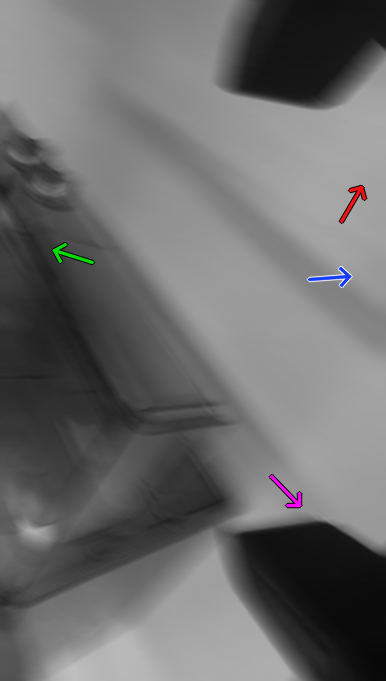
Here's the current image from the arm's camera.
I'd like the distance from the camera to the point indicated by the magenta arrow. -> 6.9 inches
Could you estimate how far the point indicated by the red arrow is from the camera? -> 6.2 inches
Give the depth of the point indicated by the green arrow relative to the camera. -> 5.1 inches
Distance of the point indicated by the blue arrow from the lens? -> 6.3 inches
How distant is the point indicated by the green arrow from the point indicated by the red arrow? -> 4.4 inches
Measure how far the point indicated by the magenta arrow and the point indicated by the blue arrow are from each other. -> 3.7 inches
